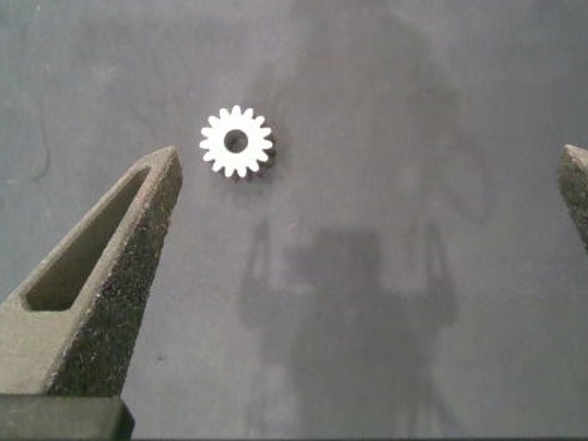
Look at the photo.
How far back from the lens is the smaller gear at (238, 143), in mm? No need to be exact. ~301 millimeters
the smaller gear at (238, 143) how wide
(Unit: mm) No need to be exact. ~41 millimeters
